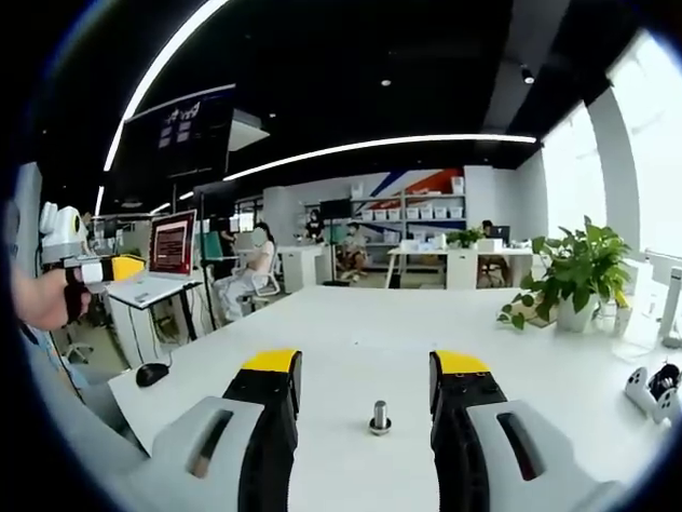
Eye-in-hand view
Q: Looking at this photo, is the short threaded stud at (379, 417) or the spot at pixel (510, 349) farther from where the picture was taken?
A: The spot at pixel (510, 349)
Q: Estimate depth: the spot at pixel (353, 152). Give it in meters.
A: 5.136m
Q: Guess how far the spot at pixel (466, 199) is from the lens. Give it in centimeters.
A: 465.1cm
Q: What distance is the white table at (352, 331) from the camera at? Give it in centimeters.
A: 70.4cm
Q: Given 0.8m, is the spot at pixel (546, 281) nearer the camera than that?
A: Yes
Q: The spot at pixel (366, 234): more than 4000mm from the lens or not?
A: Yes
